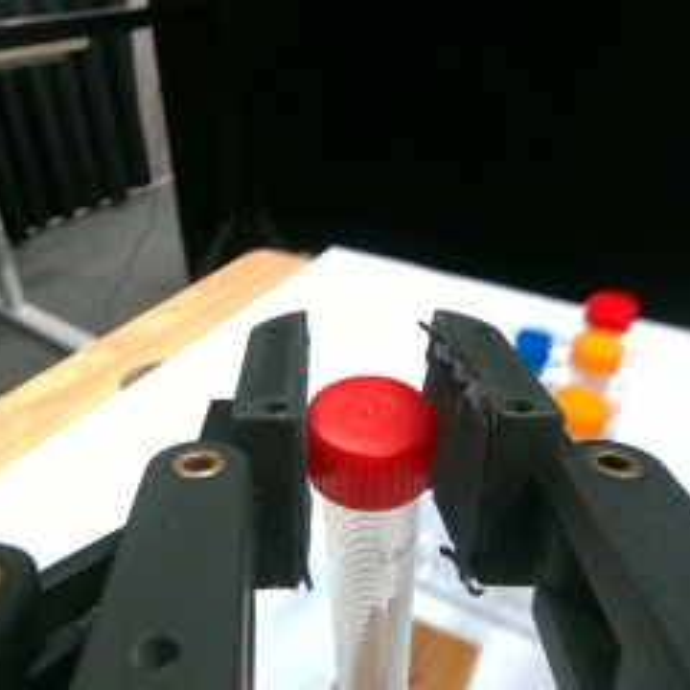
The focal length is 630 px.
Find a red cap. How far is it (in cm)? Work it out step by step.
Pixel: (372, 424)
Edge pixels: (372, 378), (372, 510)
Apparent size = 510 - 378 = 132 px
Physical size ~ 2.0 cm
Distance from the camera = focal length * physical size / apparent size = 630 * 2.0 / 132 = 9.5 cm
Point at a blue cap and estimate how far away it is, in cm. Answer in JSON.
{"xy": [533, 337], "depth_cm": 27.8}
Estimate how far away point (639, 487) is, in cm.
6.6
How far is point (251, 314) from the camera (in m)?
0.538
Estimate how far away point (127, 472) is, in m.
0.379
